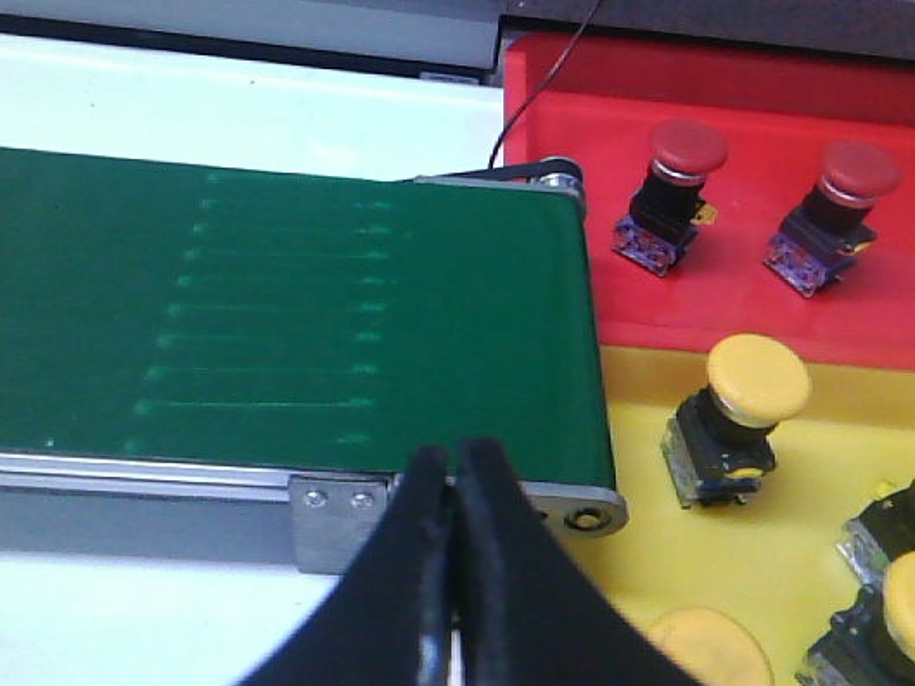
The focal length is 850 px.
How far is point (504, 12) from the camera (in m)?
0.514
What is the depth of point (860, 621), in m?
0.291
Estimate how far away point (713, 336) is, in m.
0.387
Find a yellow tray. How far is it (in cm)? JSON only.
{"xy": [761, 564], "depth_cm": 34.6}
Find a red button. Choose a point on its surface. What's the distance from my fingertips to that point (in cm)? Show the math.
Where the fingertips would meet: pixel (472, 510), depth ≈ 11.7 cm
Red button: pixel (689, 149), depth ≈ 40.3 cm
Forward = object depth − fingertip depth = 40.3 − 11.7 = 28.6 cm
Right of the fingertips ≈ 10.9 cm
Down from the fingertips ≈ -9.2 cm
Total distance = √(forward² + right² + down²) = √(28.6² + 10.9² + (-9.2)²) = 32.0 cm
